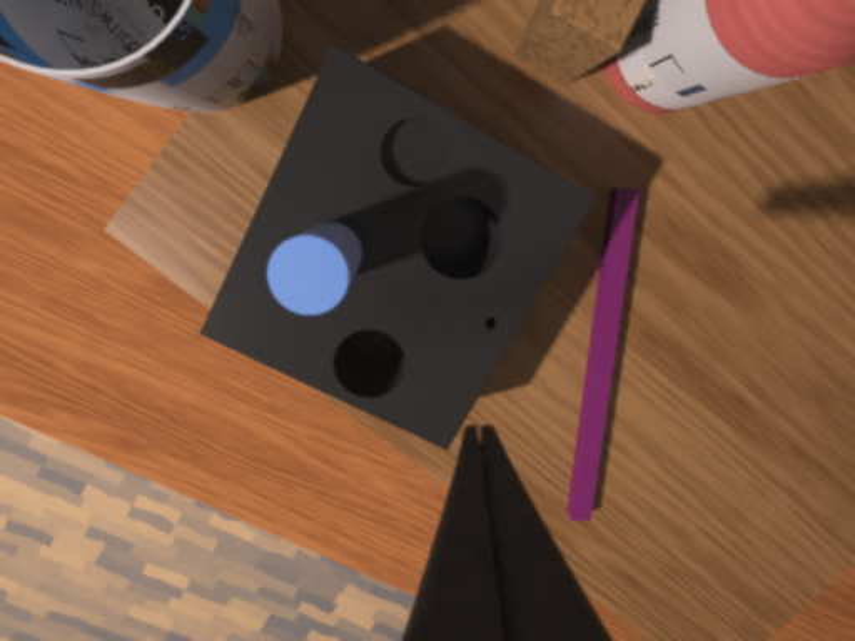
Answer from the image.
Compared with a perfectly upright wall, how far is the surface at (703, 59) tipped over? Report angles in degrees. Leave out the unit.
0

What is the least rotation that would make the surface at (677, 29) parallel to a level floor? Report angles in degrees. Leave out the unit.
90

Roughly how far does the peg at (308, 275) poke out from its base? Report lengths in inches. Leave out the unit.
2.2

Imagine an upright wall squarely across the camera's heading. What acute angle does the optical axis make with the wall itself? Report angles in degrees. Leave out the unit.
14

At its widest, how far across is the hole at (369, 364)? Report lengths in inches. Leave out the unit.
1.2

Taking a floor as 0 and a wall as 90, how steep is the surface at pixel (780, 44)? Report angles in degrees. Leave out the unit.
59

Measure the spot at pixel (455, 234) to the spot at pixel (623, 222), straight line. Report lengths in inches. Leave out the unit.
3.1

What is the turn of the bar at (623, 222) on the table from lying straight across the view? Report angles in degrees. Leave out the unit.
87

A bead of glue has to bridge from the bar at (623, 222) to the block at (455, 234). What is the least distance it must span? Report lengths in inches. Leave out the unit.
0.9

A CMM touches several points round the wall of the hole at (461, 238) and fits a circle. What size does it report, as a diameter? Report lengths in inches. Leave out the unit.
1.3

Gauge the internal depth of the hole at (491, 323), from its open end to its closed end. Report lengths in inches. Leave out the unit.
0.4

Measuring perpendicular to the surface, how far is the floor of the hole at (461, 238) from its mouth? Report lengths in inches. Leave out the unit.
1.4

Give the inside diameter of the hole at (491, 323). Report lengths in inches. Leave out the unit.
0.2

